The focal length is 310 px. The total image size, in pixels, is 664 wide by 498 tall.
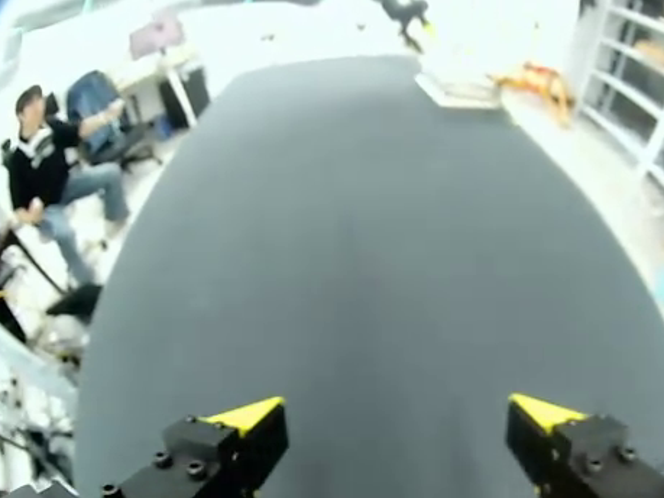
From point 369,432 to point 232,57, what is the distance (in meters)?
3.052

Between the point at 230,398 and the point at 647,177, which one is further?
the point at 647,177

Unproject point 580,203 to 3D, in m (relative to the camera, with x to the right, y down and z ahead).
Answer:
(0.353, -0.081, 0.338)

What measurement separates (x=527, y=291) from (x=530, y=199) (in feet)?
0.533

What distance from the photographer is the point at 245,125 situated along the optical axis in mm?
571

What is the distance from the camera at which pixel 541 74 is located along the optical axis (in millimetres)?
2330

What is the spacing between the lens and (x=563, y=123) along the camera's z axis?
2.161 metres

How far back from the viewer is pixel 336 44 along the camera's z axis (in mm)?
2265

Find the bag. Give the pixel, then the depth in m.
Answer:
(466, 90), 0.545 m

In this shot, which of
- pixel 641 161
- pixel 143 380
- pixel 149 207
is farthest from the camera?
pixel 641 161

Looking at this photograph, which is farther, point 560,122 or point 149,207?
point 560,122

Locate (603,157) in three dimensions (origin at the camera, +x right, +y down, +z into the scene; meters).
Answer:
(2.313, -0.941, 1.854)

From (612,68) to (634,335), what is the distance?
4133mm

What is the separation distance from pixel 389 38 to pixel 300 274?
8.864 feet

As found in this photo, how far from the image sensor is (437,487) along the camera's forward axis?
0.159 m

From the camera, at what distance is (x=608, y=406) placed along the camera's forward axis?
16.2 cm

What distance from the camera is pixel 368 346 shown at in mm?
243

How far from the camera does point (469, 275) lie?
277mm
